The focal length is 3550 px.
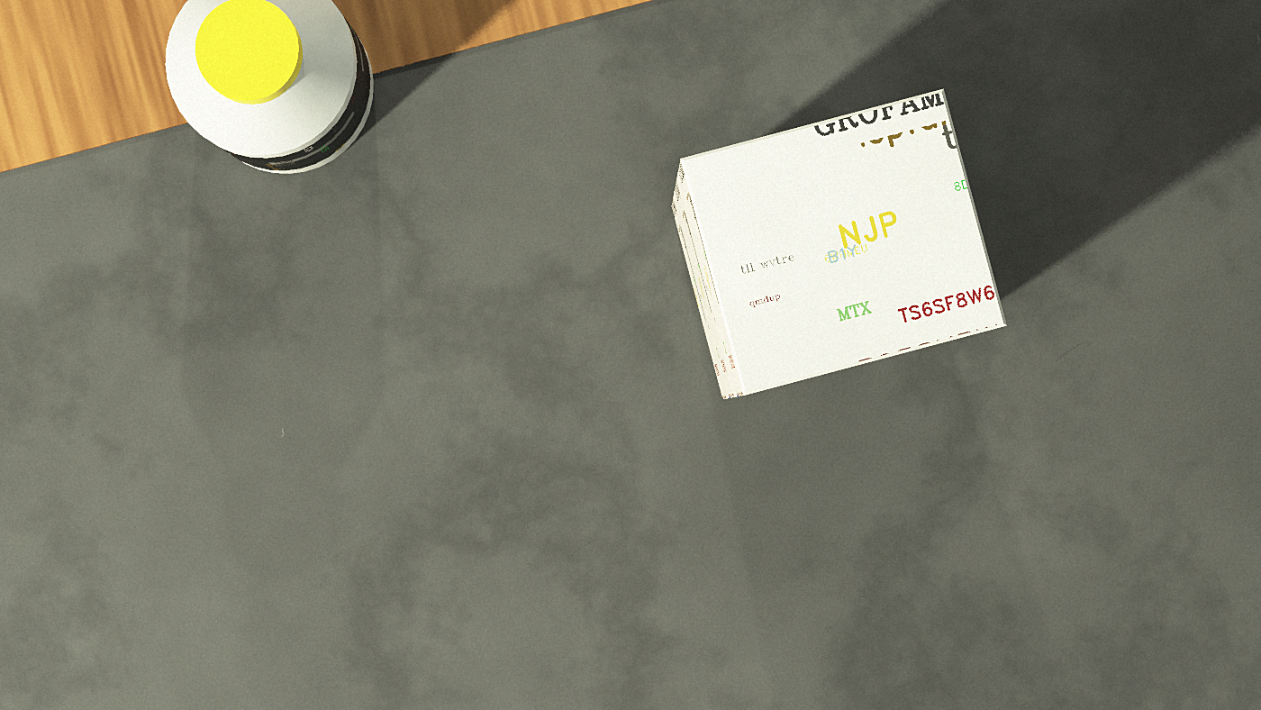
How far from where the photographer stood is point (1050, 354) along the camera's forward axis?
114.4cm

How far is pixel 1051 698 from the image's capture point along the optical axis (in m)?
1.142

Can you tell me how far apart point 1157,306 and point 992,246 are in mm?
57

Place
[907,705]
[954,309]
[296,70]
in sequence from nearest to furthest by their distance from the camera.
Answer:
[954,309], [296,70], [907,705]

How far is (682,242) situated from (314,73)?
0.146 m

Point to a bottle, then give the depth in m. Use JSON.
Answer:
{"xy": [270, 79], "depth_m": 1.027}

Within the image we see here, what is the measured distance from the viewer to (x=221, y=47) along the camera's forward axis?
1.027m

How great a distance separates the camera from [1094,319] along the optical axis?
1144 mm

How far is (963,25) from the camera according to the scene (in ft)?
3.760

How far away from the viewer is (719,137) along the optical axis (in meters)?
1.145

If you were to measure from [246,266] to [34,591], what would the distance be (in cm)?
12.5

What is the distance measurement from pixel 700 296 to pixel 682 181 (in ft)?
0.412

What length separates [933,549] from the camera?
114.3 centimetres

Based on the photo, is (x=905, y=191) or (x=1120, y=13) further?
(x=1120, y=13)

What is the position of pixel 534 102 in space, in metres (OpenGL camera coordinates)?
(-0.031, 0.081, -1.146)

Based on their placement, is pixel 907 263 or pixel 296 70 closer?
pixel 907 263

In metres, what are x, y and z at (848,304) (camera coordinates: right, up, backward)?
(0.057, 0.013, -0.931)

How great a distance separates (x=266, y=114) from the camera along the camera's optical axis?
3.435 feet
